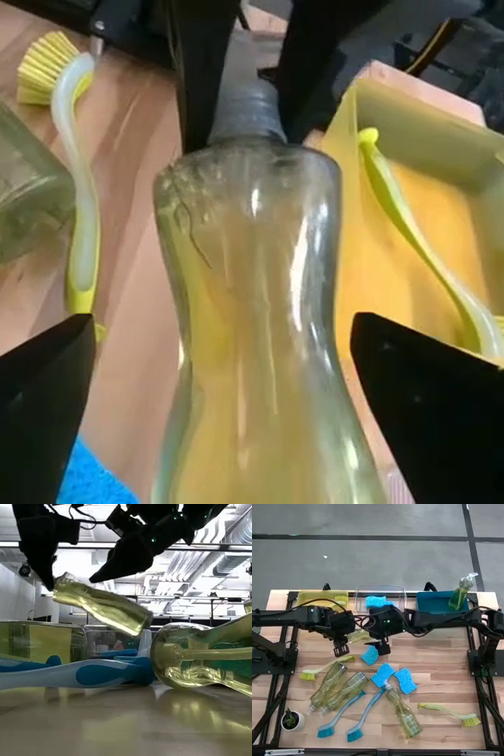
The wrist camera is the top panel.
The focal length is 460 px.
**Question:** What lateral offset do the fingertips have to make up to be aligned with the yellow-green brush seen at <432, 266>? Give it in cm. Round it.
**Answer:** I'd say 19 cm to the right.

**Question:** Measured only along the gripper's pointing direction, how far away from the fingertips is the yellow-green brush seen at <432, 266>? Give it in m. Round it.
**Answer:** Roughly 0.25 m ahead of the tips.

